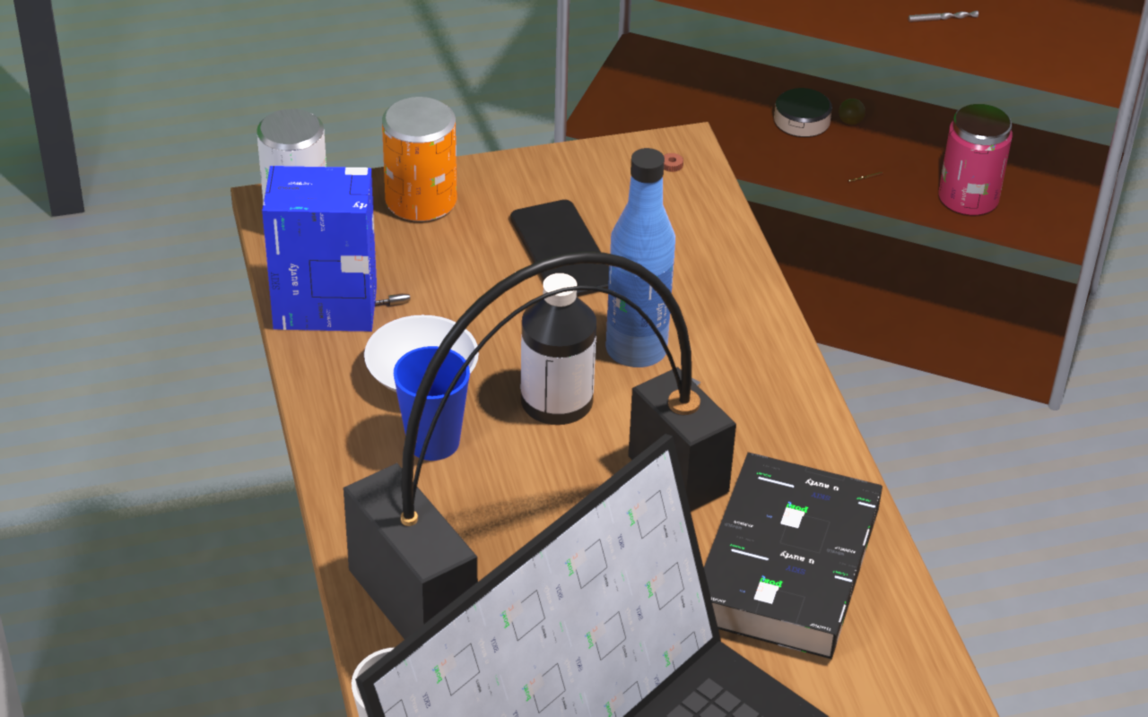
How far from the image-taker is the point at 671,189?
2.33 m

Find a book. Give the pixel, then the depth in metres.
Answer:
(790, 553), 1.915 metres

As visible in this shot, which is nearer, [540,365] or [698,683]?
[698,683]

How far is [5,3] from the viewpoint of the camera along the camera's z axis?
13.218 feet

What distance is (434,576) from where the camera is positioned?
1.79 m

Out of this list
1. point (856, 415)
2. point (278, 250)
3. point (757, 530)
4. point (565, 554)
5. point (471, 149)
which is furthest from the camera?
point (471, 149)

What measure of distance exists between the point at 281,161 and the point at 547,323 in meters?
0.36

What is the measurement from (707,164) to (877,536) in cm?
54.6

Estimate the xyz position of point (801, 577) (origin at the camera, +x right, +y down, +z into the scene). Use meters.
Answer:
(0.194, 0.187, 1.895)

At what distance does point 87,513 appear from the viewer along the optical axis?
10.238 feet

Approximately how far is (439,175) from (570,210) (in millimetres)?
143

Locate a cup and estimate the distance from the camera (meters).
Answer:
[453, 410], 1.986 meters

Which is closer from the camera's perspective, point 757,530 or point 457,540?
point 457,540

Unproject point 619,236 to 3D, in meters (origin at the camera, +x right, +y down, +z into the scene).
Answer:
(0.042, -0.113, 2.038)

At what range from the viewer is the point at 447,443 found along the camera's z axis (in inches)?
79.43

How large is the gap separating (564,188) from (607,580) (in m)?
0.68

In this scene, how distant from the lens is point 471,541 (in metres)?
1.96

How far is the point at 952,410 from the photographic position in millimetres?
3314

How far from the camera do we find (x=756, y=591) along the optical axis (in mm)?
1883
